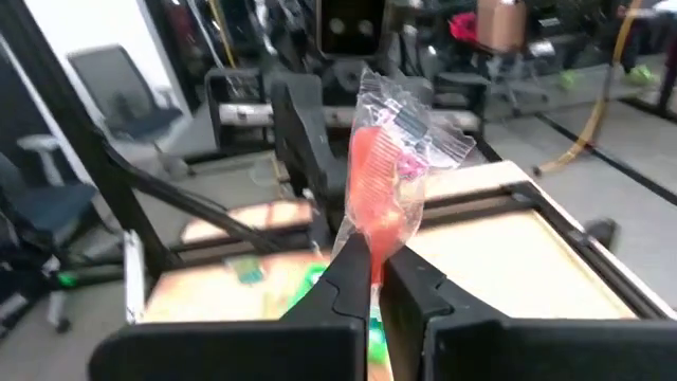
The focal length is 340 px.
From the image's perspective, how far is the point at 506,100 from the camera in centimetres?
329.9

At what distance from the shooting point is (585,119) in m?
2.750

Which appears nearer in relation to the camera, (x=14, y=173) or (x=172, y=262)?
(x=172, y=262)

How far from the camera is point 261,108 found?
0.706 feet

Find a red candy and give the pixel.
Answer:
(383, 191)

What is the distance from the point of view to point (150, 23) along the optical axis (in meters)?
3.059

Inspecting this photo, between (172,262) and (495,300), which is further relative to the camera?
(172,262)

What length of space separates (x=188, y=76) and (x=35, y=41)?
3.343m

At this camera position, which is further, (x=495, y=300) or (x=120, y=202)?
(x=120, y=202)

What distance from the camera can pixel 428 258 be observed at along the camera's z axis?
22.83 inches

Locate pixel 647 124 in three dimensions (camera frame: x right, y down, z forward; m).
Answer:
(2.263, -0.491, 2.537)

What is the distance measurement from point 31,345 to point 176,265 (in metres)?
1.666

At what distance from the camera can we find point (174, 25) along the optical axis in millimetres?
3241

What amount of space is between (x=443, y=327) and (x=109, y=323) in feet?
6.976

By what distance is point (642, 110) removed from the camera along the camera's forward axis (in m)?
2.728

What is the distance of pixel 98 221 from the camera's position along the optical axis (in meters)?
2.563

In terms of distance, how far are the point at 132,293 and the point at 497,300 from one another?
593 mm

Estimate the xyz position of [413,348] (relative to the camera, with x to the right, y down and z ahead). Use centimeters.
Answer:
(1.3, 3.1, 6.7)
